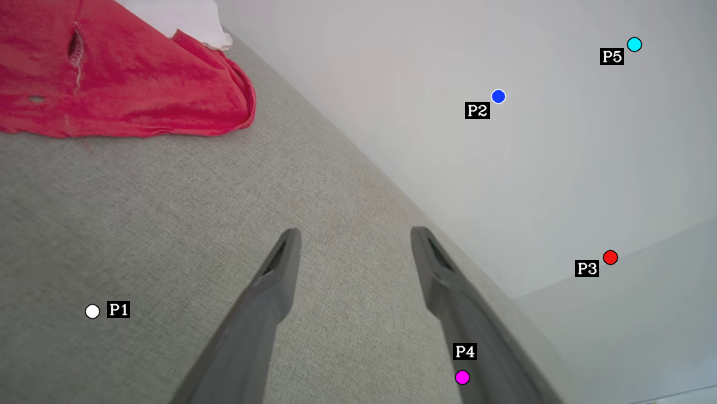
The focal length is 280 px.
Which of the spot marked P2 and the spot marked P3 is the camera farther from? the spot marked P3
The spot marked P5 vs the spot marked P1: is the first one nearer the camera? no
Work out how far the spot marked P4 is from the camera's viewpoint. approximately 6.3 centimeters
